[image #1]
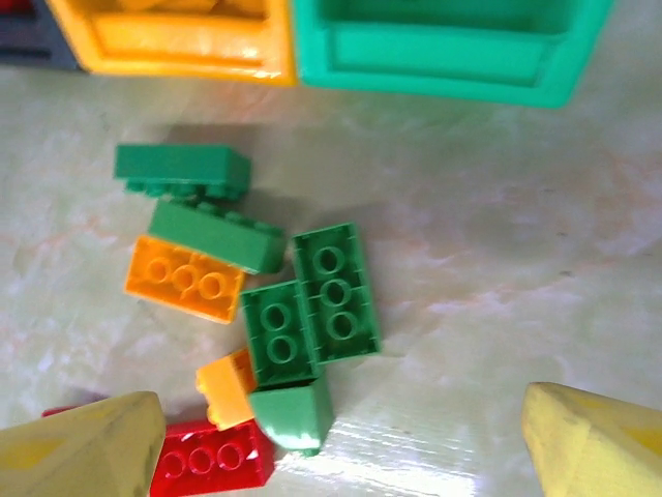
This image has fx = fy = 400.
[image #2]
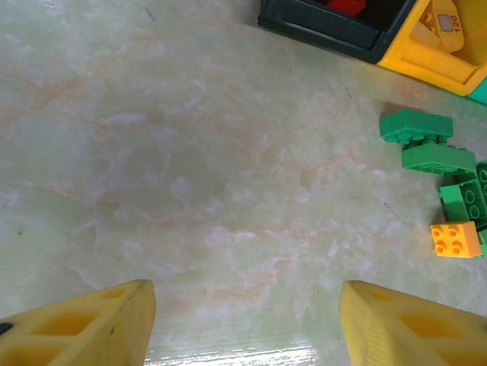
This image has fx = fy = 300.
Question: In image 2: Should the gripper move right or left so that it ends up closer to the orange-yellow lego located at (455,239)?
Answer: right

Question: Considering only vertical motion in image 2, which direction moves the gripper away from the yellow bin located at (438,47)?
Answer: down

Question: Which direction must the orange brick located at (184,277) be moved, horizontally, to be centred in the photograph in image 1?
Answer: right

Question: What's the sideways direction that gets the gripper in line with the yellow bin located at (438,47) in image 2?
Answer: right

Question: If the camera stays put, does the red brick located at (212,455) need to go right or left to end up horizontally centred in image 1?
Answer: right

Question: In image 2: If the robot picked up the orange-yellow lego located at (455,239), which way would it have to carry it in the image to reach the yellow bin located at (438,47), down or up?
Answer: up

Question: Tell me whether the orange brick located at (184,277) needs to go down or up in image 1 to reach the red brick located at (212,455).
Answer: down

